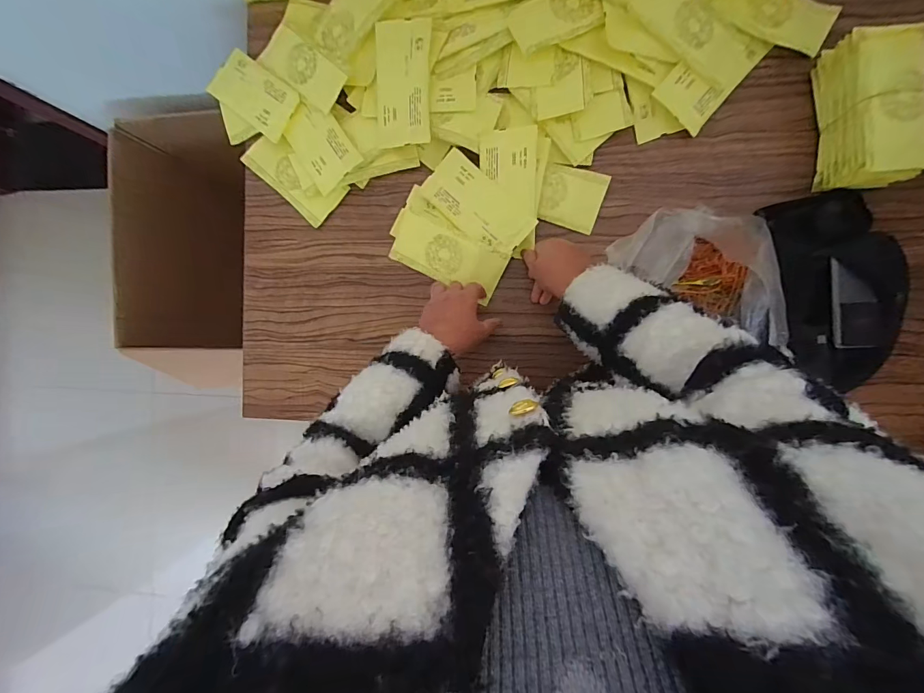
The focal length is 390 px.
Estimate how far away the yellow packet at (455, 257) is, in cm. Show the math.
Edge pixels: (392, 229), (498, 282)
True size ≈ 18.3 cm
Size in the image = √((498 - 392)² + (282 - 229)²) = 119 px
Depth = focal length × true size / size in the image = 390 × 18.3 / 119 = 60.0 cm
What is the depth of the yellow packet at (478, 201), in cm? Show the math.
Edge pixels: (434, 169), (520, 243)
True size ≈ 17.1 cm
Size in the image = √((520 - 434)² + (243 - 169)²) = 113 px
Depth = focal length × true size / size in the image = 390 × 17.1 / 113 = 59.0 cm
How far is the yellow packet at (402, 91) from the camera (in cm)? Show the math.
Edge pixels: (402, 19), (402, 146)
True size ≈ 18.9 cm
Size in the image = 146 - 19 = 127 px
Depth = focal length × true size / size in the image = 390 × 18.9 / 127 = 58.0 cm
